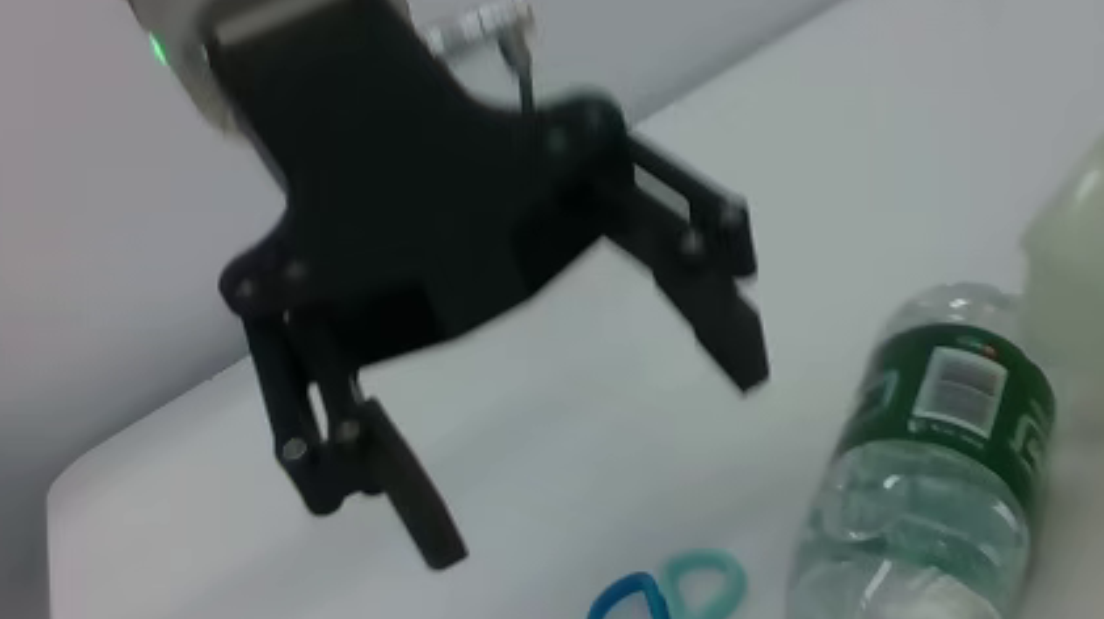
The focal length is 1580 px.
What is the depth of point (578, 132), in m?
0.36
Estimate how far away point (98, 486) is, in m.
0.78
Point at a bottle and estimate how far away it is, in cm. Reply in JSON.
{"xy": [911, 567], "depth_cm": 40.0}
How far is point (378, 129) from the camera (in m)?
0.35
